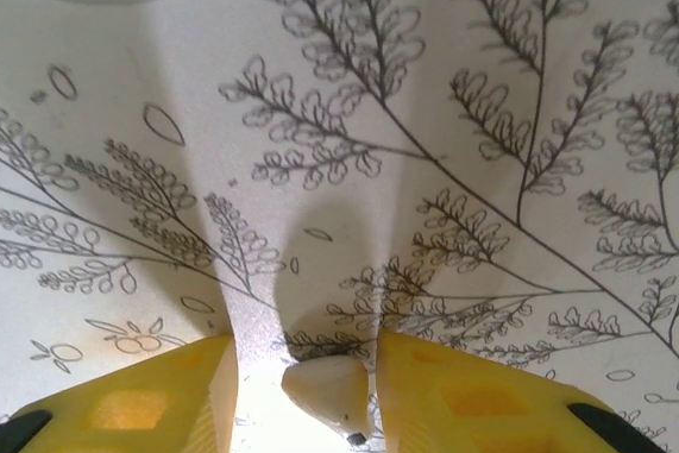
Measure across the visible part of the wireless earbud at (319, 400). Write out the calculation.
Actual size ≈ 1.5 cm
Endpoints: (293, 402), (366, 399)
Size in the image = √((366 − 293)² + (402 − 399)²) = 73 px
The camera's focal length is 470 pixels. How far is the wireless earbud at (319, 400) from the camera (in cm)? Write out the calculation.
Depth = focal length × actual size ÷ size in the image = 470 × 1.5 ÷ 73 = 9.7 cm
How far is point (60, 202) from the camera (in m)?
0.069
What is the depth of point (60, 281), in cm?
7.9
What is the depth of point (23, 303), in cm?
8.2
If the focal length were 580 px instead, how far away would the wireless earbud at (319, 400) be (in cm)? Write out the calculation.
Depth = focal length × actual size ÷ size in the image = 580 × 1.5 ÷ 73 = 11.9 cm
